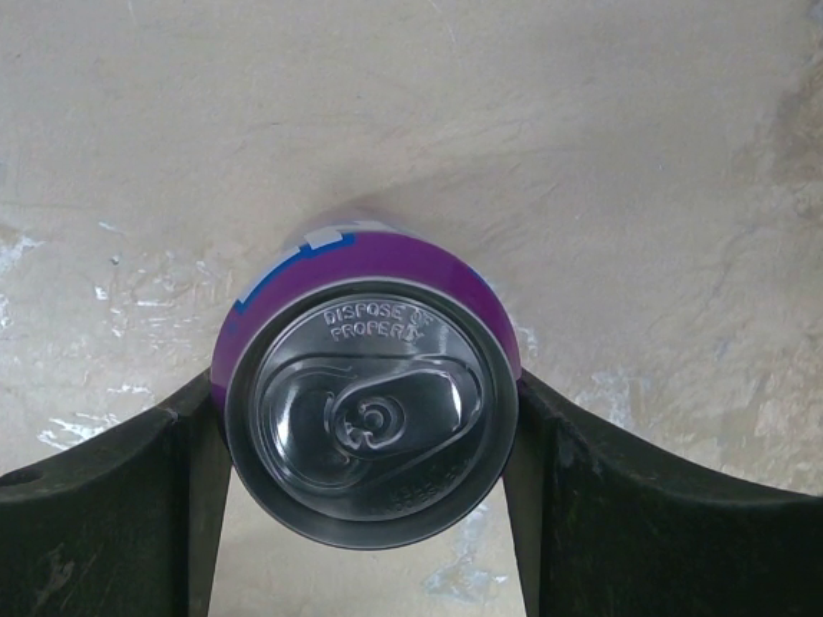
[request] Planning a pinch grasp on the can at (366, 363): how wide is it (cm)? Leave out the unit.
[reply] 7
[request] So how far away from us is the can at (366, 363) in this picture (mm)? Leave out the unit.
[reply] 108
